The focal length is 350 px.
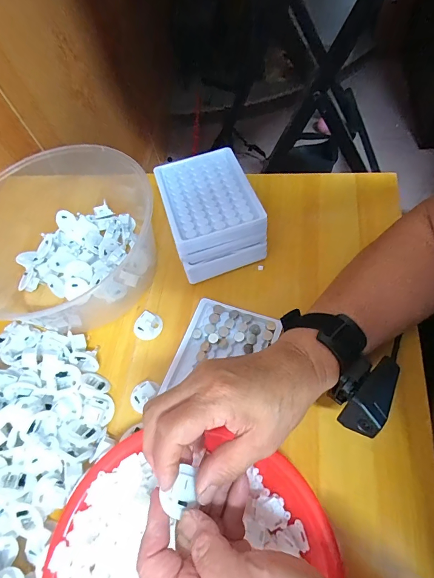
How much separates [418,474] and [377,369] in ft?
0.305

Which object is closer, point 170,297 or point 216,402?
point 216,402

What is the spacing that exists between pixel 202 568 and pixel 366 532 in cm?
16.0

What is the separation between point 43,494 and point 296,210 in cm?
40.6

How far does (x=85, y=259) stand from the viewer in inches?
17.22

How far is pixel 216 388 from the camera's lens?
226mm

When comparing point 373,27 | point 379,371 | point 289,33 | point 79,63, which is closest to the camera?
point 379,371

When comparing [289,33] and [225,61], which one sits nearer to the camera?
[289,33]

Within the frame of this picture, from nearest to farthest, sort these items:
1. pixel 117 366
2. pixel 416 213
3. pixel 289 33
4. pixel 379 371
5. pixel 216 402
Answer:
pixel 216 402 < pixel 379 371 < pixel 416 213 < pixel 117 366 < pixel 289 33

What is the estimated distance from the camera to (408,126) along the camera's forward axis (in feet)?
3.855

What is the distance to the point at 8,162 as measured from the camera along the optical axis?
0.558 m

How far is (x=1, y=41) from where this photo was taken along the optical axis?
0.534 meters

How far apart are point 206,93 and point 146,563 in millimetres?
1355

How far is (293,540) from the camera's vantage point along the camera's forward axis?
0.279m

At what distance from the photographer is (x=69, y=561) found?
11.11 inches

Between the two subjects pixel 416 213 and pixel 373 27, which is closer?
pixel 416 213

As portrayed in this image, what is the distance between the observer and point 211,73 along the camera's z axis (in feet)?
3.825

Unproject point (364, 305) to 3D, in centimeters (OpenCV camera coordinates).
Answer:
(12.6, 1.4, 29.4)

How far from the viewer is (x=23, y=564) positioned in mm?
297

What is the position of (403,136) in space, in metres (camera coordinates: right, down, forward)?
(0.647, -0.532, 1.201)

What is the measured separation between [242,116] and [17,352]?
1246mm

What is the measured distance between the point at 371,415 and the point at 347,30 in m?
0.928

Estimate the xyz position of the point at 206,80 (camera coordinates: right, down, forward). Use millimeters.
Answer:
(-35, -724, 1198)
